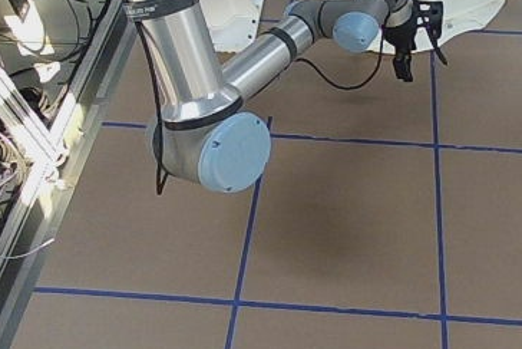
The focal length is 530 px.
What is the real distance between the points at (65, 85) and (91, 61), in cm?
17.9
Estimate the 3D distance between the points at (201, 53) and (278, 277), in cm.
52.3
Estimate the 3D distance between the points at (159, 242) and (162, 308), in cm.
14.2
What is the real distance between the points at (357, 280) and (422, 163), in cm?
32.2
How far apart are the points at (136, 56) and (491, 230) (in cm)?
98.9
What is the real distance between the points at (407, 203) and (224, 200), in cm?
39.9
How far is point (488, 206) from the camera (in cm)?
114.4
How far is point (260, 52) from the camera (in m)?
0.952
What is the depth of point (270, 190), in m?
1.166
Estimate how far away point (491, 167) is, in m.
1.201
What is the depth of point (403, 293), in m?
1.032
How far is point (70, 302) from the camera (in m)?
1.020
